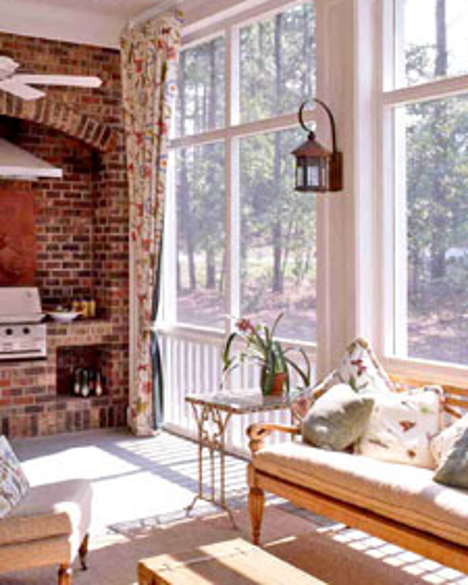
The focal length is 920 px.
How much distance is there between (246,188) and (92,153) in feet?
6.77

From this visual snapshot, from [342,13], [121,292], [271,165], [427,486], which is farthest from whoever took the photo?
[121,292]

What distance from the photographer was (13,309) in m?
7.53

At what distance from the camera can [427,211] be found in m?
5.03

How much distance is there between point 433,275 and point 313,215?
1090 millimetres

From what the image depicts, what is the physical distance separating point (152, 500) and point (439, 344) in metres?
1.94

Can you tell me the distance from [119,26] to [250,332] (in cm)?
342

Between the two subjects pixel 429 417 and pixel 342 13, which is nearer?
pixel 429 417

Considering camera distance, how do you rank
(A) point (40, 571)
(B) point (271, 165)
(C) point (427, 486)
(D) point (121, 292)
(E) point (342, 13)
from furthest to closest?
(D) point (121, 292) → (B) point (271, 165) → (E) point (342, 13) → (A) point (40, 571) → (C) point (427, 486)

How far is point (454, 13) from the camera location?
4.77 metres

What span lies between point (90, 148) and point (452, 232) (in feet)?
13.5

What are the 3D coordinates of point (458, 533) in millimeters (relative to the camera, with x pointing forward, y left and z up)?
(3465, -830, -880)

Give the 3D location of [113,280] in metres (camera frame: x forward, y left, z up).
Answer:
(7.86, 1.01, 0.12)

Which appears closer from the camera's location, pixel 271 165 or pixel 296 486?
pixel 296 486

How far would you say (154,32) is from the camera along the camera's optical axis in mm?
6995

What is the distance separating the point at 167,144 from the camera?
7.12 metres

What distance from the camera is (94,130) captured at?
7599 millimetres

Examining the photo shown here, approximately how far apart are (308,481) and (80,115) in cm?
425

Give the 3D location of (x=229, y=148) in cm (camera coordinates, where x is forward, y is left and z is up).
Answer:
(667, 3, 106)

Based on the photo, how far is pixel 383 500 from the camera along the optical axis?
152 inches

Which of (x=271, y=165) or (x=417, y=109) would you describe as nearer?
(x=417, y=109)

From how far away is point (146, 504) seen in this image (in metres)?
5.52

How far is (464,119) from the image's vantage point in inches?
186
